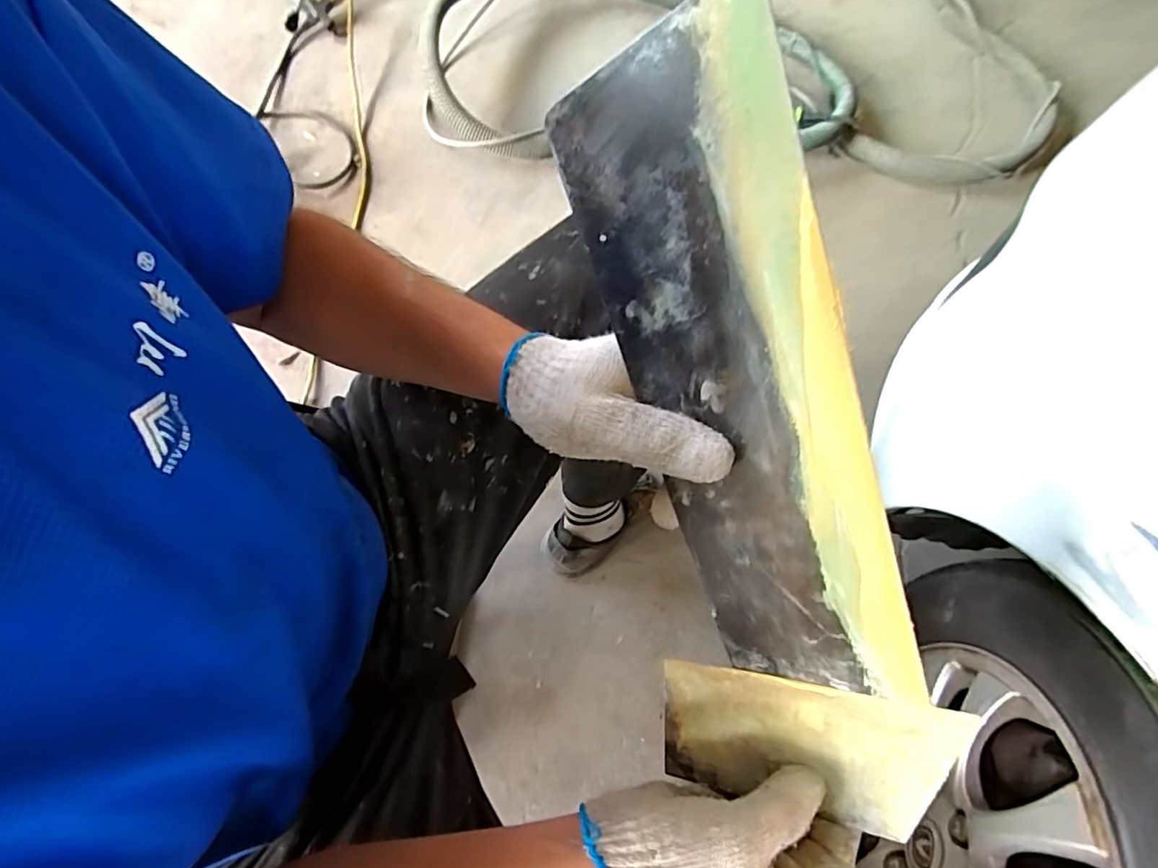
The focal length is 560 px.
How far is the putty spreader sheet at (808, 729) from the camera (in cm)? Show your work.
Opposite edges: (664, 681), (975, 737)
Actual size: about 16.6 cm
Apparent size = sqrt((975 - 664)^2 + (737 - 681)^2) = 316 px
Distance from the camera = focal length * actual size / apparent size = 560 * 16.6 / 316 = 29.4 cm
